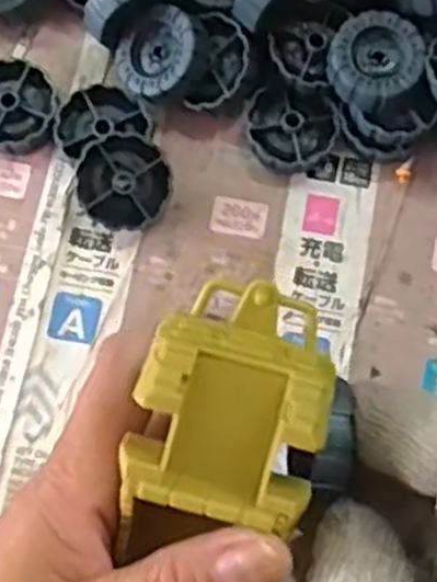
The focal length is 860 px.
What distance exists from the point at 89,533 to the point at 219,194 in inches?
6.73

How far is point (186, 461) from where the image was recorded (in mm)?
231

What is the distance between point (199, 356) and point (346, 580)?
7.1 cm

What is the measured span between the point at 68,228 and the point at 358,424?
6.56 inches

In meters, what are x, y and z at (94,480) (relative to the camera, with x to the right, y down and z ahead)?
(-0.035, 0.054, 0.244)

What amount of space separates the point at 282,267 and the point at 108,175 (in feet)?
0.263

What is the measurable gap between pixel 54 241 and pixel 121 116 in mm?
60

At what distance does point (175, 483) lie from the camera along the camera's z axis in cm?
22.9

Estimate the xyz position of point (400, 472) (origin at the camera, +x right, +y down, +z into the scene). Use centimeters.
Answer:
(5.1, 5.1, 23.9)

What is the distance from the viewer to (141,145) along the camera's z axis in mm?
350

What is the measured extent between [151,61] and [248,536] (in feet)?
0.692

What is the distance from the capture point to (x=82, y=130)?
0.364 metres

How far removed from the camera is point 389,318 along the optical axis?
354 millimetres

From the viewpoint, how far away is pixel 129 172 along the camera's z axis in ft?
1.152

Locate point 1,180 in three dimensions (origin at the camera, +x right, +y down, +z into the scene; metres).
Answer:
(-0.092, -0.047, 0.371)

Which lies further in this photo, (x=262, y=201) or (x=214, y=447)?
(x=262, y=201)

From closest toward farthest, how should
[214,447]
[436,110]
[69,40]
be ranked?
1. [214,447]
2. [436,110]
3. [69,40]

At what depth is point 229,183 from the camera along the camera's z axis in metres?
0.369

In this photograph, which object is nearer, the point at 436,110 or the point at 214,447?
the point at 214,447

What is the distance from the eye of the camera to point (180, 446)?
0.231m

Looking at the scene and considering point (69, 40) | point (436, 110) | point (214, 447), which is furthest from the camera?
point (69, 40)

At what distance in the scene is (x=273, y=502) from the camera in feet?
0.748
